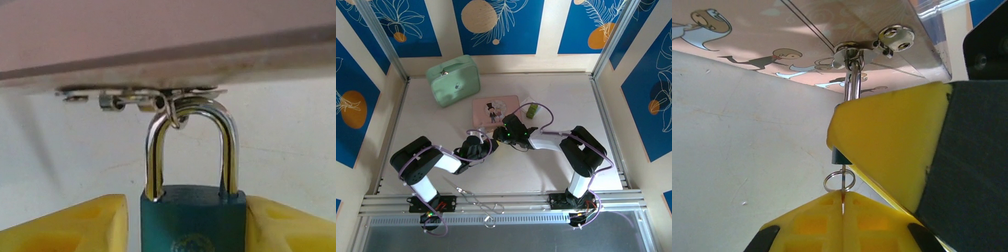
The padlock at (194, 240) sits 3 in from the camera.
